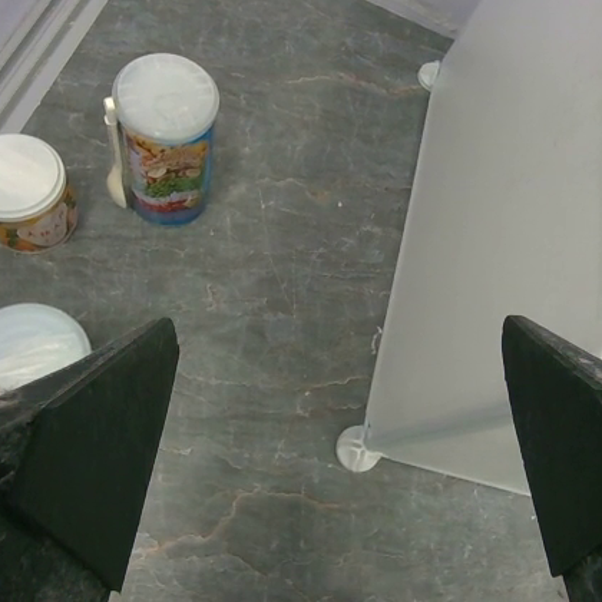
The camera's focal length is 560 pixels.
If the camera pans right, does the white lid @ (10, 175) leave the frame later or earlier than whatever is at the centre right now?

earlier

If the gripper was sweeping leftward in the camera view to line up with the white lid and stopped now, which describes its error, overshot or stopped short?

stopped short

